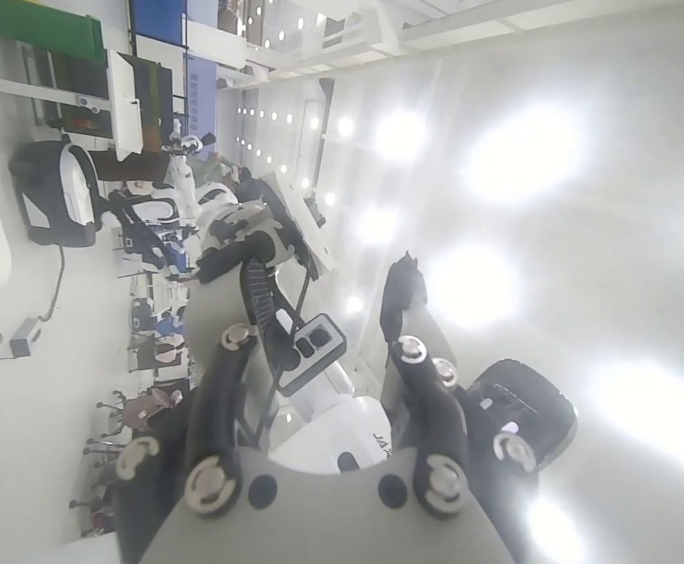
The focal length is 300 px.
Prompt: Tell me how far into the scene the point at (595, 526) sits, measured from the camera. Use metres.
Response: 5.178m.

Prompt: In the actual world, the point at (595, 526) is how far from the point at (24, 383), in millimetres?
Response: 7844mm.

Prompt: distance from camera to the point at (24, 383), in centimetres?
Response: 198.4cm.

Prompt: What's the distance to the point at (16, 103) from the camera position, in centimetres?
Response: 186.3cm.

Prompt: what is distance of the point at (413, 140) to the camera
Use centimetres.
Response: 803.7cm.

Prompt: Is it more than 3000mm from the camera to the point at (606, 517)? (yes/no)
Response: Yes.

